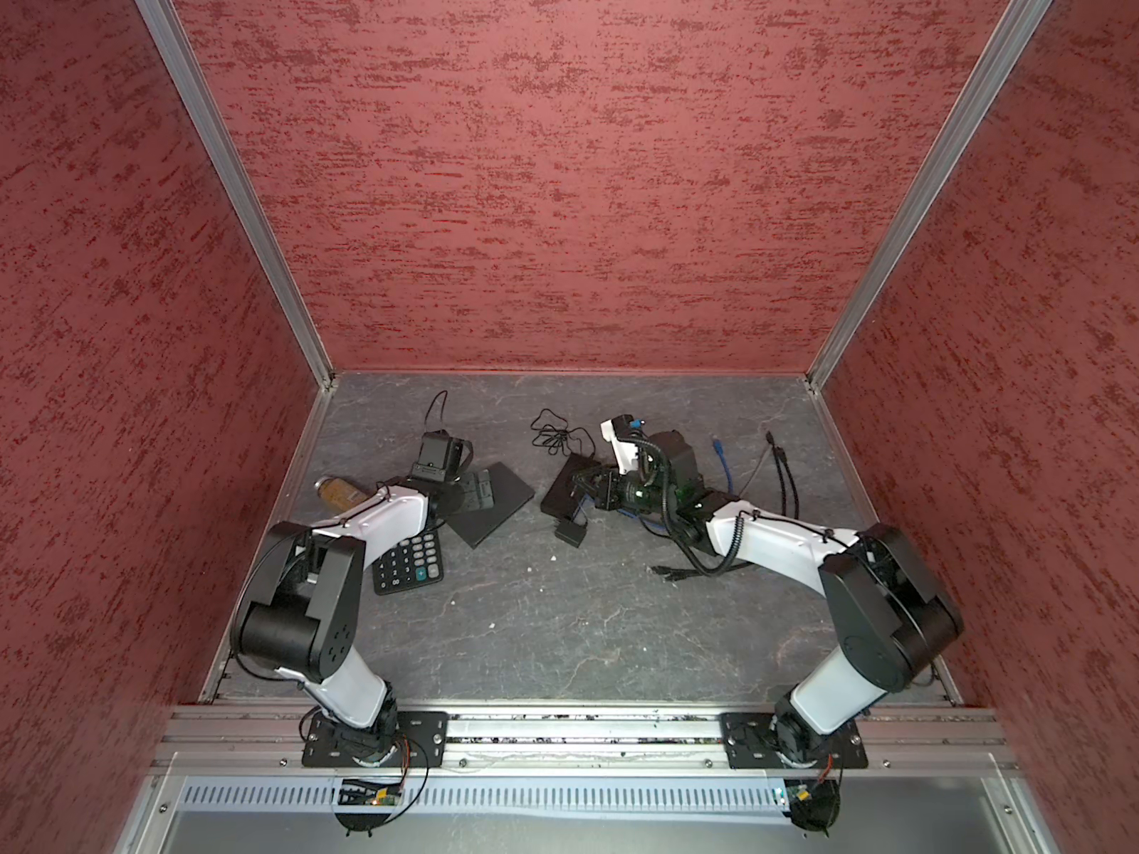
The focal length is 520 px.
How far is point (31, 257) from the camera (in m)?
0.558
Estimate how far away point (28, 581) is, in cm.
55.7
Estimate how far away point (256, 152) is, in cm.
88.2
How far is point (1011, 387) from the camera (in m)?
0.755
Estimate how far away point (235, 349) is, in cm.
92.9
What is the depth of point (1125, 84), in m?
0.611
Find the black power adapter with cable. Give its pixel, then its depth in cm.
(551, 428), 113.1 cm
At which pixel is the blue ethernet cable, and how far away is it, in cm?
(715, 440), 111.4 cm
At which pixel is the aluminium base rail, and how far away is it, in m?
(483, 743), 0.765 m
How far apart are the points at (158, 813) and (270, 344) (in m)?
0.774
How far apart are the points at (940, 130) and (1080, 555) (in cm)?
68.3
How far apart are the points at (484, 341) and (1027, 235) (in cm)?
95.1
